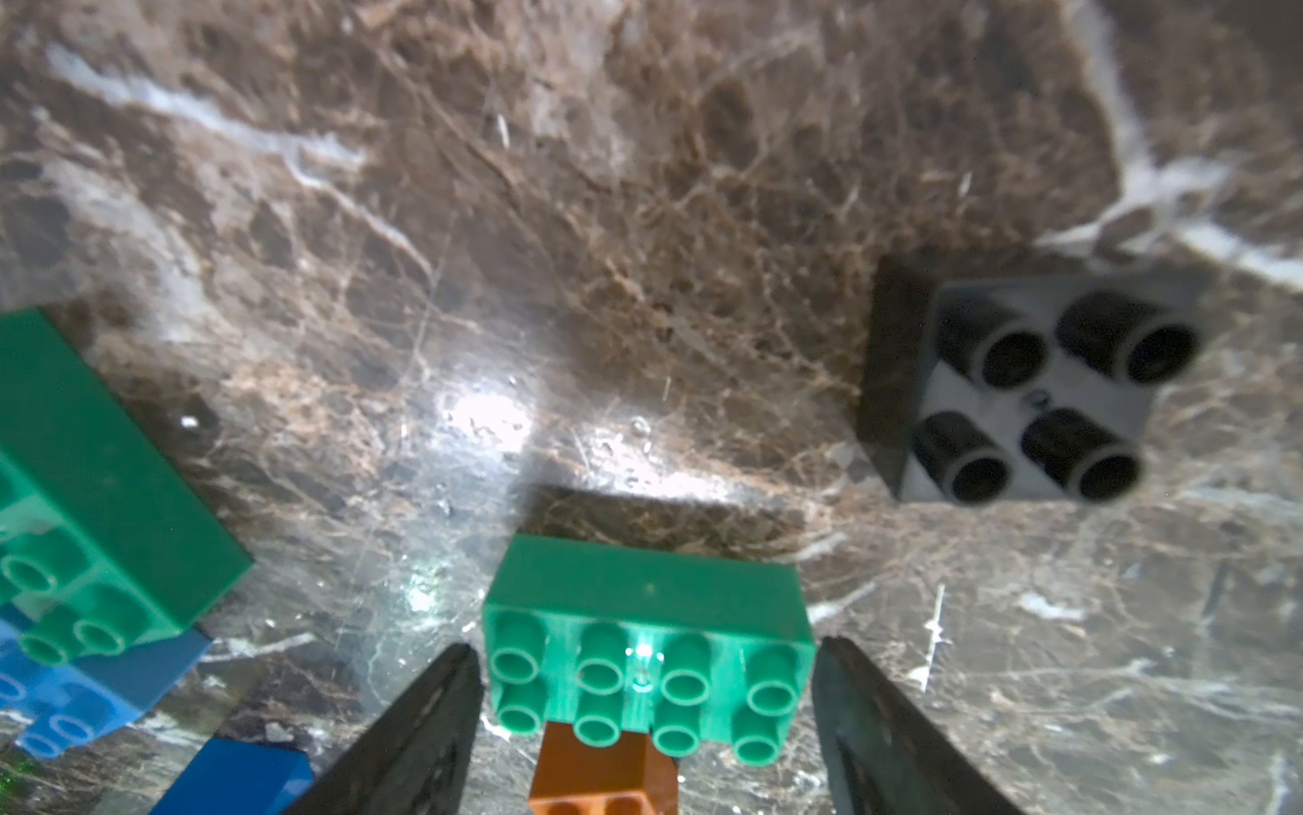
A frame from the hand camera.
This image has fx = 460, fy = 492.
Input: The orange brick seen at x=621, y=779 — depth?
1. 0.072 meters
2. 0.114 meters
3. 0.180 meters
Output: 2.
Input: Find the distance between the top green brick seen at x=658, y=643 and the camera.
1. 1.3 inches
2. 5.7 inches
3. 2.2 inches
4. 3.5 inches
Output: 4.
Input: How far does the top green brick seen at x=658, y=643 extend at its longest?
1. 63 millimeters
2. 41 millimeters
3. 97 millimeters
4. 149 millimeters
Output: 1.
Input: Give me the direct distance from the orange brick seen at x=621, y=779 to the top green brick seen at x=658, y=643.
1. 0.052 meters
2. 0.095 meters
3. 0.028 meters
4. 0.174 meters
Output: 1.
